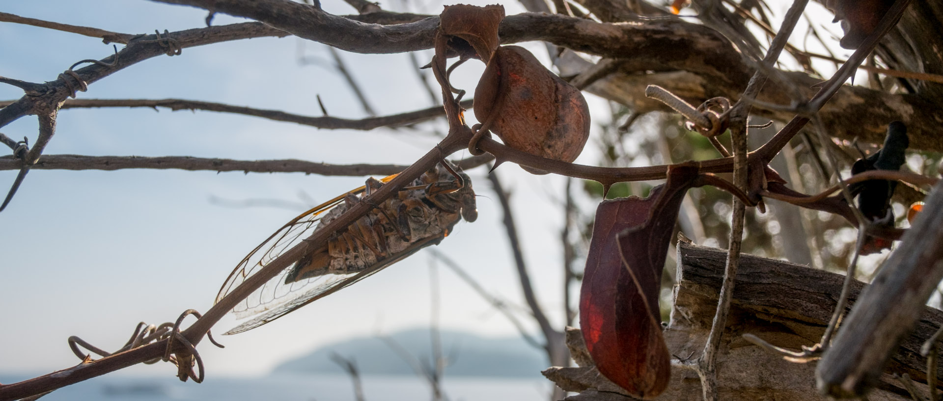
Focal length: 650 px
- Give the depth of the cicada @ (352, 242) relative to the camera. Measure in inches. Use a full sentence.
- From the lens, the cicada @ (352, 242) is about 3.5 inches away.
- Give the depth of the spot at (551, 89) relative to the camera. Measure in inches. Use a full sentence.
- From the lens, the spot at (551, 89) is about 3.1 inches away.
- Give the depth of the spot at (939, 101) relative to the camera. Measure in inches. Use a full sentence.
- From the lens, the spot at (939, 101) is about 4.3 inches away.
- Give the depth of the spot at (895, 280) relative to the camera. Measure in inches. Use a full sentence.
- From the lens, the spot at (895, 280) is about 1.8 inches away.
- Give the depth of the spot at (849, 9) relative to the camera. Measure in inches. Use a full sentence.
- From the lens, the spot at (849, 9) is about 3.2 inches away.
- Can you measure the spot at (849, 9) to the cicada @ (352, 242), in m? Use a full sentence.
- The estimated distance from the cicada @ (352, 242) to the spot at (849, 9) is 0.070 metres.
